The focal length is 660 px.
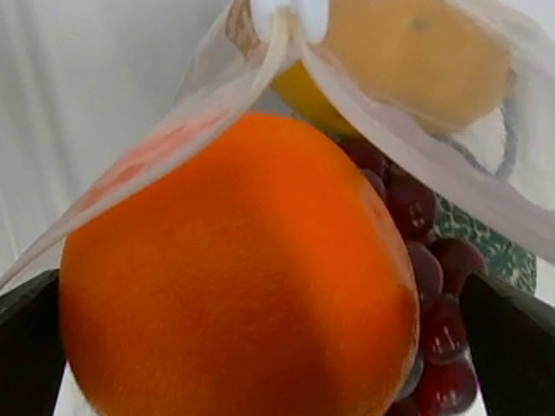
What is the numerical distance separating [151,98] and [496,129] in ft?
0.591

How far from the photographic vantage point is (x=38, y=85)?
0.317m

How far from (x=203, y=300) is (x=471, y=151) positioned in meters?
0.263

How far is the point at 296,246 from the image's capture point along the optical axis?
0.118 metres

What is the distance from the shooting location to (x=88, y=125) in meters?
0.322

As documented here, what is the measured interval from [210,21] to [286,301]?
0.777ft

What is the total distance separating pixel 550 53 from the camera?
0.348 meters

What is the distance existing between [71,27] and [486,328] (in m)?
0.255

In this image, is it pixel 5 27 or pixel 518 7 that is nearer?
pixel 5 27

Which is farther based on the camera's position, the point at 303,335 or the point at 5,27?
the point at 5,27

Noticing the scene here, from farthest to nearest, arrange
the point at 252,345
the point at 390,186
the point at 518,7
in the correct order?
the point at 518,7 → the point at 390,186 → the point at 252,345

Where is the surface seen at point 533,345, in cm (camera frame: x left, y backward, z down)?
(-4.4, -11.4, 2.4)

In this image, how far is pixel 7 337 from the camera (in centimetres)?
11.3

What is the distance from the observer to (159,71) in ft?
1.062

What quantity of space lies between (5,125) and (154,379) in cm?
23.8

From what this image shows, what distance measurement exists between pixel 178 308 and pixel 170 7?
9.37 inches

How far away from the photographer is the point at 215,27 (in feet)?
1.022

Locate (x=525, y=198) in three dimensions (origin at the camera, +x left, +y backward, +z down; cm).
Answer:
(-13.1, -34.6, -0.5)

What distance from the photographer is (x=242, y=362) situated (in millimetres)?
115

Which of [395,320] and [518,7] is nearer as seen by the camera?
[395,320]

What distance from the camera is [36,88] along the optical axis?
317mm

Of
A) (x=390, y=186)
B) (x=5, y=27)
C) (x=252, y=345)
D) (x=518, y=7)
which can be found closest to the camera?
(x=252, y=345)

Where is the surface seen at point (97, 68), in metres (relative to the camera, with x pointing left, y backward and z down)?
(0.087, -0.320, -0.068)
